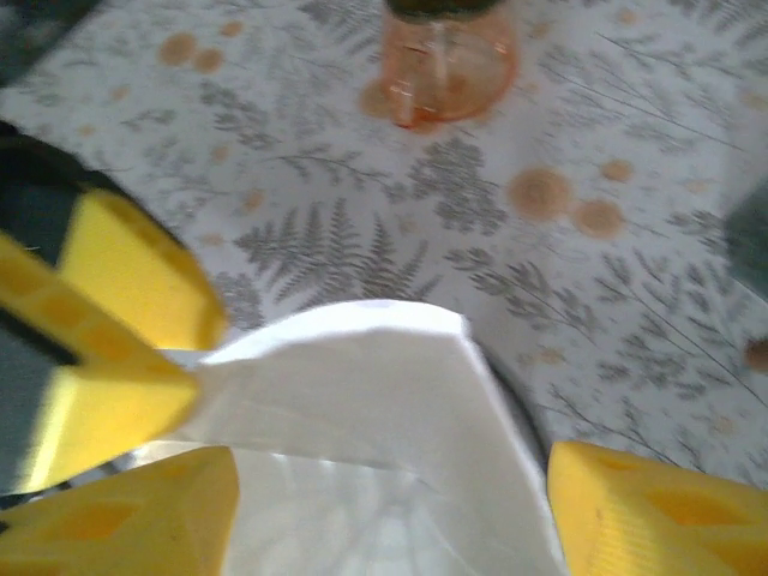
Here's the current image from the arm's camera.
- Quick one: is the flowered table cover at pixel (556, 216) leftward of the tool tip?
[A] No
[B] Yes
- A
